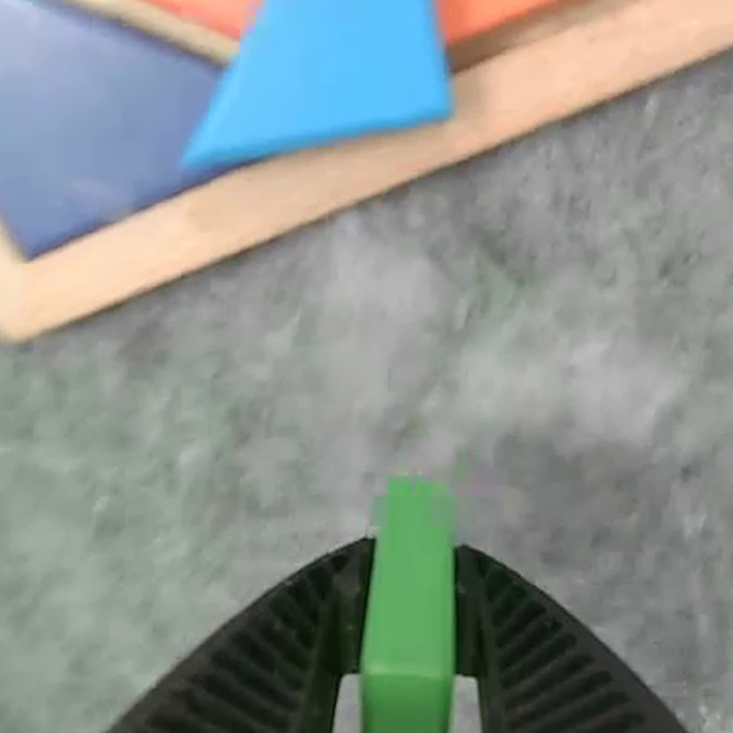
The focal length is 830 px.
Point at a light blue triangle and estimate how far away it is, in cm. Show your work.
Position in the image: (329, 80)
Endpoints: (217, 87), (441, 39)
Apparent span = √((441 − 217)² + (87 − 39)²) = 229 px
Actual span ≈ 2.7 cm
Distance from the camera = focal length × actual span / apparent span = 830 × 2.7 / 229 = 9.8 cm
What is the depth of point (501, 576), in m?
0.119
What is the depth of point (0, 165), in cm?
11.1
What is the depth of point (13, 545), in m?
0.146
